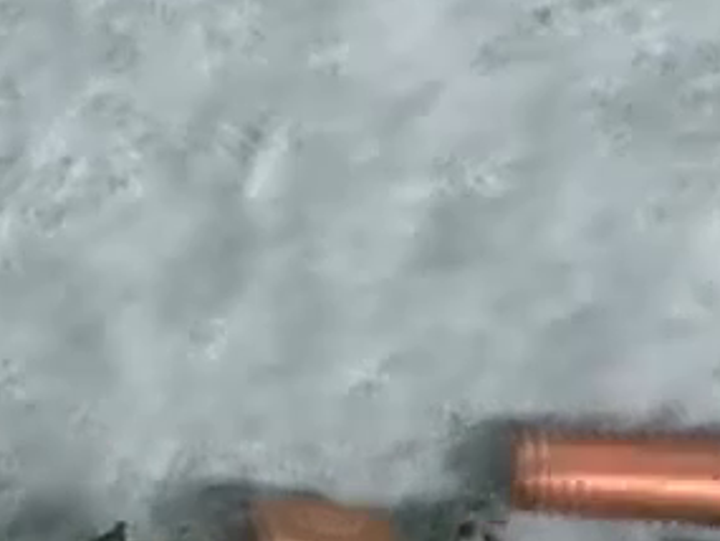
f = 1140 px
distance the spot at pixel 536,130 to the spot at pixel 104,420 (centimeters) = 5.6
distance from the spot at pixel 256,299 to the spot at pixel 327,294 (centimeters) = 0.8
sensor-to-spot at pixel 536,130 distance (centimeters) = 12.3
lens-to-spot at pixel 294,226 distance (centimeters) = 12.4
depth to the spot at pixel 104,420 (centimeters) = 12.5
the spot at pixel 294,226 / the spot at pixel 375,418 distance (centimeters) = 2.3
